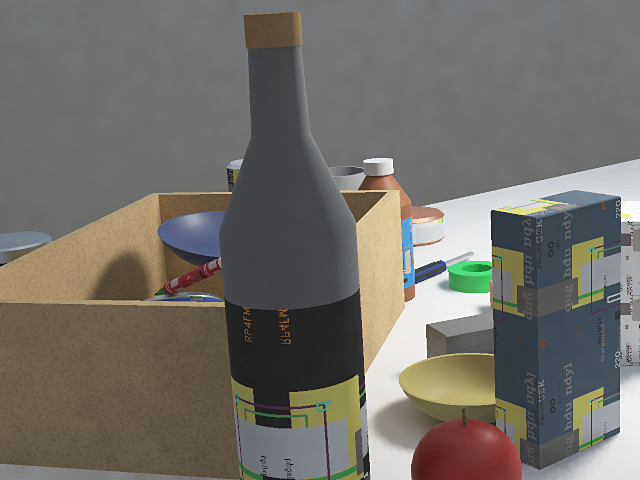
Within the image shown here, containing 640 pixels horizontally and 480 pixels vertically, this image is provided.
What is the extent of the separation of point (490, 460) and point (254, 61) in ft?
0.841

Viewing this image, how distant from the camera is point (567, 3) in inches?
159.99

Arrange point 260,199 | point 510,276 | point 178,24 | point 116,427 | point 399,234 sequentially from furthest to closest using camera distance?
point 178,24 → point 399,234 → point 116,427 → point 510,276 → point 260,199

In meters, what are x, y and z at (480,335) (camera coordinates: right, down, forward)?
(0.130, 0.077, 0.828)

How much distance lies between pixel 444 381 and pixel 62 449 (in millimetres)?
290

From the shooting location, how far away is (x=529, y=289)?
641 millimetres

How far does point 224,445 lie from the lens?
675 millimetres

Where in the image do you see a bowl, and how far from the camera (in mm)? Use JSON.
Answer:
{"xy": [452, 386], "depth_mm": 793}

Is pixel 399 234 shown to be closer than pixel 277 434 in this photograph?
No

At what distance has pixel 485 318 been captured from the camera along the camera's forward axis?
0.854 m

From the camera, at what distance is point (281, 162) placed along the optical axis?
1.752ft

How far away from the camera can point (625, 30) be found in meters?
4.088

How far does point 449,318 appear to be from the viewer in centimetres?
98.1

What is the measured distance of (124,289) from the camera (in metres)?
0.978

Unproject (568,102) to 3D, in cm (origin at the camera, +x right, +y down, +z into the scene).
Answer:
(100.9, -55.9, 415.5)

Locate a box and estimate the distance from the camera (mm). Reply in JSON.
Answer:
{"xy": [557, 323], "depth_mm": 652}

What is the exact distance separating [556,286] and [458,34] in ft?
11.720

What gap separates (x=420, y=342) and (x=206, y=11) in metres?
3.351

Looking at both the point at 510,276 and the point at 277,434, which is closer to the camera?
the point at 277,434
